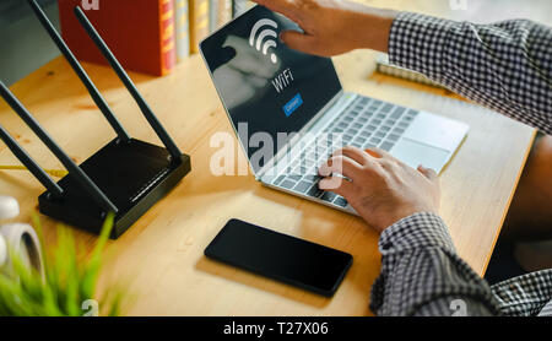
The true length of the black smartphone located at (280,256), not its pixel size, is 6 in.
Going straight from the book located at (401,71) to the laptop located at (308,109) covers 9 in.
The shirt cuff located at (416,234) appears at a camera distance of 38 in.
